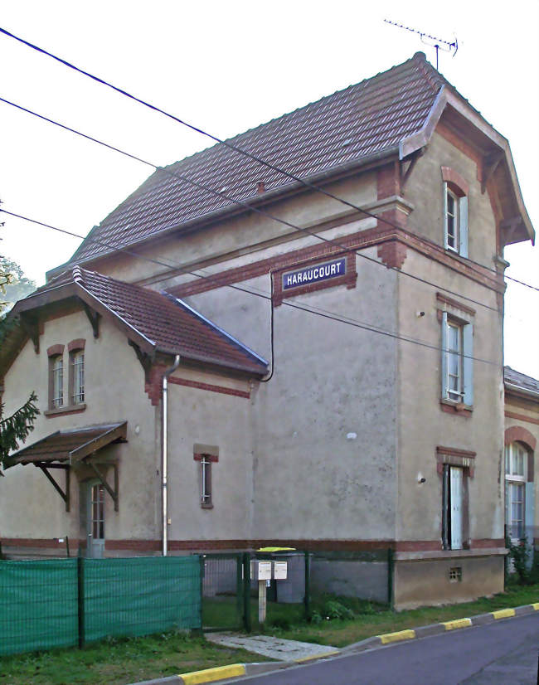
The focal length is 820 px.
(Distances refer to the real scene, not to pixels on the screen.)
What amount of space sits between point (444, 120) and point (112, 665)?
13.9 metres

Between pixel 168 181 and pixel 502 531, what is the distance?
46.7 ft

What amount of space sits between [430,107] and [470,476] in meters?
8.32

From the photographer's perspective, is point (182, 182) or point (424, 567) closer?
point (424, 567)

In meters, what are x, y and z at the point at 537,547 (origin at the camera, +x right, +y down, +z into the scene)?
(7.77, 5.95, 23.80)

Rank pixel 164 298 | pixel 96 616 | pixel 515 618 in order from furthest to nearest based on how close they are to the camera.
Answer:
pixel 164 298 > pixel 515 618 > pixel 96 616

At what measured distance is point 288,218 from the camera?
1911 cm

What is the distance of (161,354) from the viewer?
54.7 ft

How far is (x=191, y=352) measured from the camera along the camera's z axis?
1745 cm

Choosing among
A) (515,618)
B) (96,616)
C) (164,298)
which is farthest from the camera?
(164,298)

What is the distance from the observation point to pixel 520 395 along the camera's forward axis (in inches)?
917

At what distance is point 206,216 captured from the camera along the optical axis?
2031 centimetres

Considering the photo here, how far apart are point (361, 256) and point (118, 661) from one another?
1005cm

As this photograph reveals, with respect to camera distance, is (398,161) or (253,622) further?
(398,161)

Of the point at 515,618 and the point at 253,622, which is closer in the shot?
the point at 253,622

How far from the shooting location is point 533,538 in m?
23.4

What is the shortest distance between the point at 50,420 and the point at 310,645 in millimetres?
9509

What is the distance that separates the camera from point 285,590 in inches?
585

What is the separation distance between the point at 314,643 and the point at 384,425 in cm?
531

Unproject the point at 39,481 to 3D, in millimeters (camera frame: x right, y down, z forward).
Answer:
(-5420, 3272, 19344)

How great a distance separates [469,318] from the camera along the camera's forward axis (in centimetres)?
1945

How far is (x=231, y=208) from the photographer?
19766 mm

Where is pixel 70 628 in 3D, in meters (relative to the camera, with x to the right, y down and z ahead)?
(-2.72, 3.89, 11.19)
